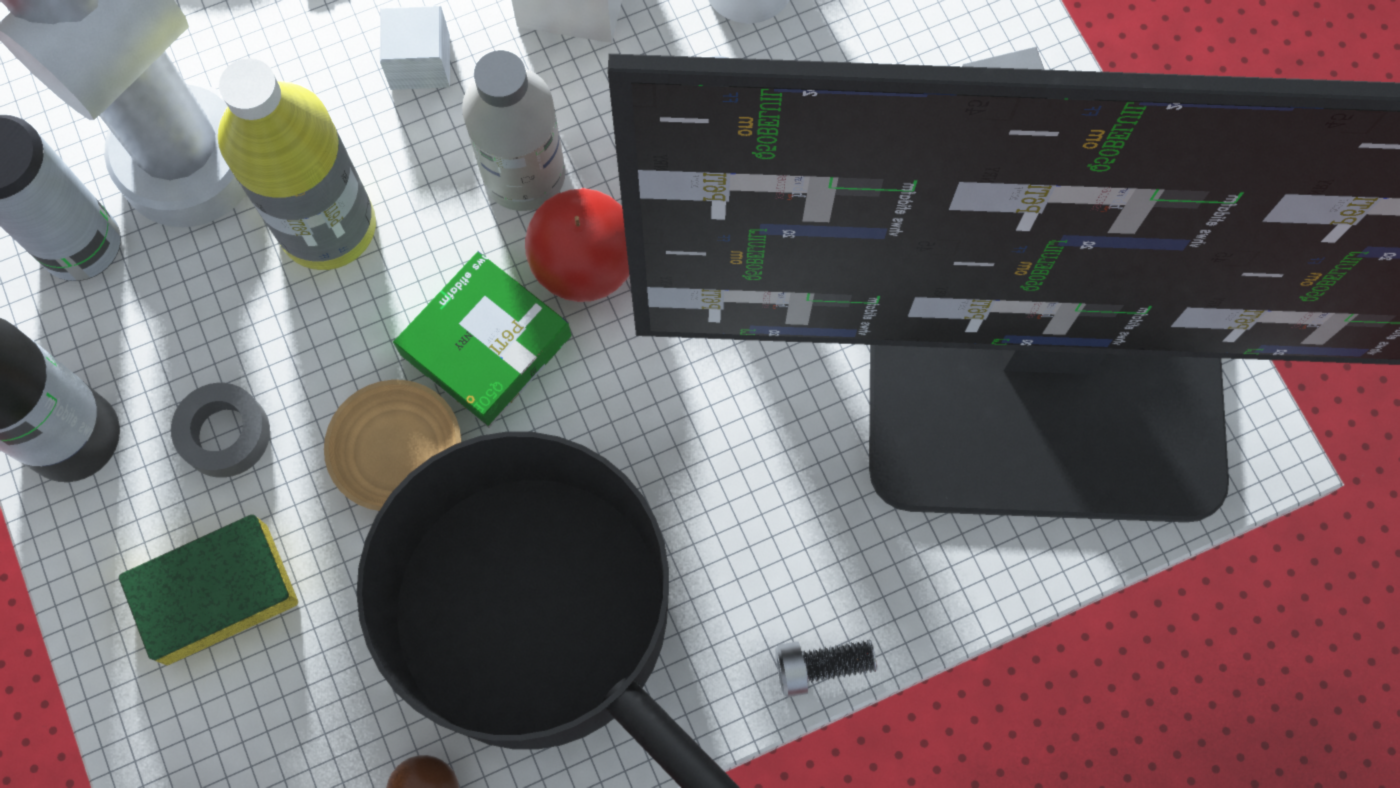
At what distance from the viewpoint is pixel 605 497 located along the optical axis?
944 mm

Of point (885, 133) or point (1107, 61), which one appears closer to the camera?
point (885, 133)

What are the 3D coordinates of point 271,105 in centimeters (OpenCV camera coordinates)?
(-23.0, -15.5, 83.7)

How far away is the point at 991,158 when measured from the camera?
2.193 feet

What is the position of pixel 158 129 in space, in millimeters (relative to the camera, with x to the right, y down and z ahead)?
(-321, -157, 924)

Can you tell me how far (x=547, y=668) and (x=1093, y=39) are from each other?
4.325ft

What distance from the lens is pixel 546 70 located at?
1.046 meters

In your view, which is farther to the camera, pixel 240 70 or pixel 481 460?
pixel 481 460

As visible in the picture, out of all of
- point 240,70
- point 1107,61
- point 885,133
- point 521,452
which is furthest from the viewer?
point 1107,61

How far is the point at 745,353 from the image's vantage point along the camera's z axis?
98.8 cm

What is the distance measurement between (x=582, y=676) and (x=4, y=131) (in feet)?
1.491

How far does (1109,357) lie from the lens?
977mm

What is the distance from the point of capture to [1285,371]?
181.6 centimetres

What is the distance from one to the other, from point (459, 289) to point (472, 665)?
9.09 inches

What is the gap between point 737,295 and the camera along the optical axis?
838 mm

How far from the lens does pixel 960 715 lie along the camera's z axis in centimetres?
169.8

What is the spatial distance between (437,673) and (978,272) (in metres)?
0.396
